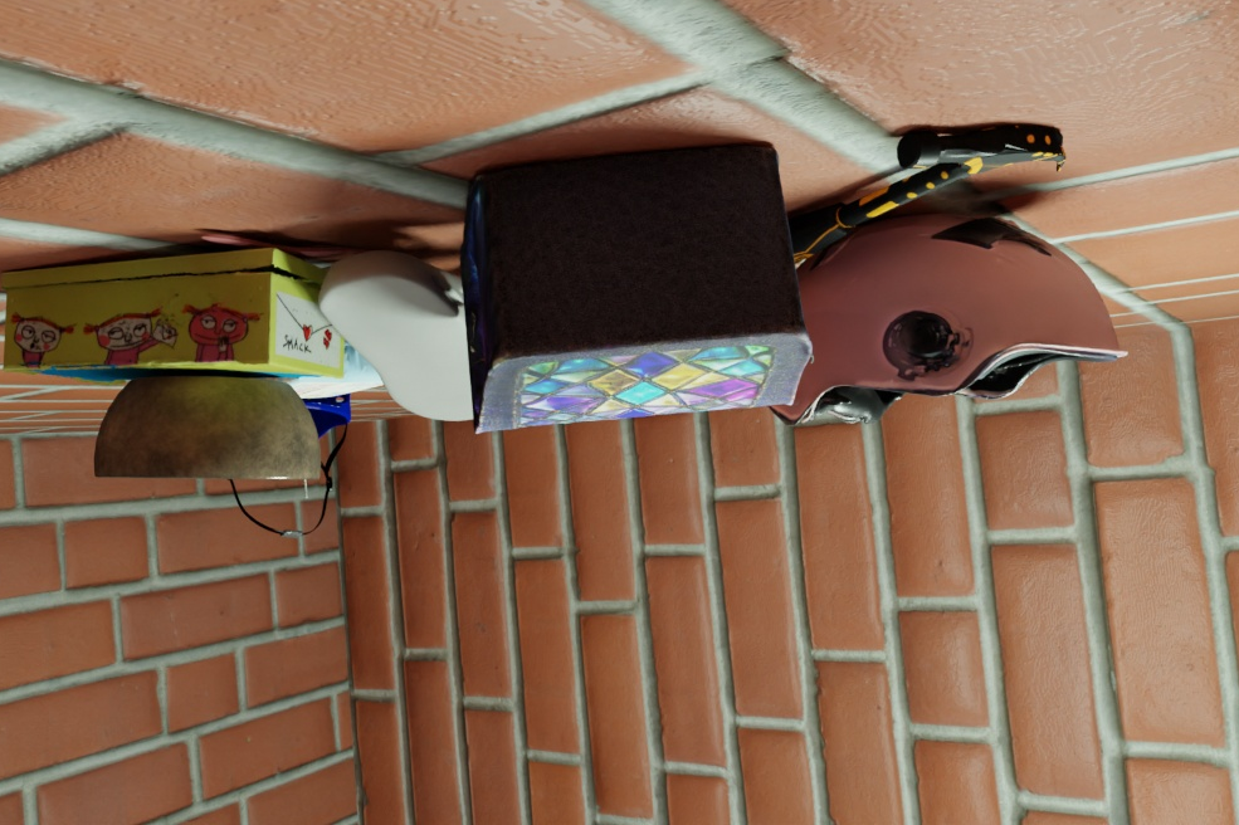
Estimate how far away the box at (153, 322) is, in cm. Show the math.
Opposite edges: (3, 343), (343, 339)
Real size ~ 24.4 cm
Apparent size = sqrt((343 - 3)**2 + (343 - 339)**2) = 340 px
Focal length ~ 1150 px
Distance from the camera = focal length * real size / apparent size = 1150 * 24.4 / 340 = 82.5 cm
